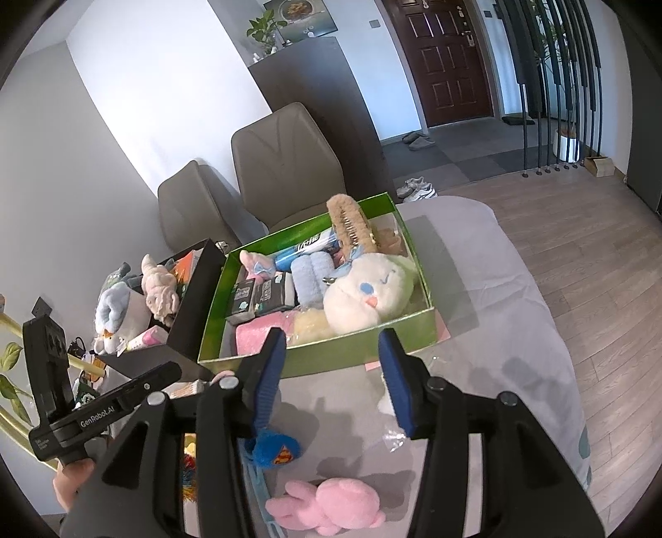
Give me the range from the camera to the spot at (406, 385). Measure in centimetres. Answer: Depth: 7.8 centimetres.
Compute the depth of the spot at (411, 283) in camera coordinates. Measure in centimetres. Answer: Close to 25.1 centimetres.
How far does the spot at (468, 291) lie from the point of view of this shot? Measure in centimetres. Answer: Looks like 26.8 centimetres.
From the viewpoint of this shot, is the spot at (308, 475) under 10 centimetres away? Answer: No.
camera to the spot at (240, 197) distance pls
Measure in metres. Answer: It's 1.279 metres away.
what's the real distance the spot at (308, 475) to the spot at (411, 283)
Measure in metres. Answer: Around 0.233 metres.
